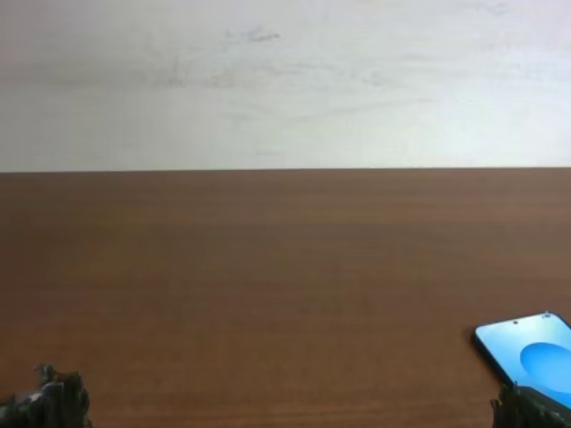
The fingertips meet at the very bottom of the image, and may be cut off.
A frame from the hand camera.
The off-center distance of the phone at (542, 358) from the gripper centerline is 6.9 inches right.
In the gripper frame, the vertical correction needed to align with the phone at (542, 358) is 5.5 inches down.
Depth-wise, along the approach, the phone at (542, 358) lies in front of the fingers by 7.2 inches.
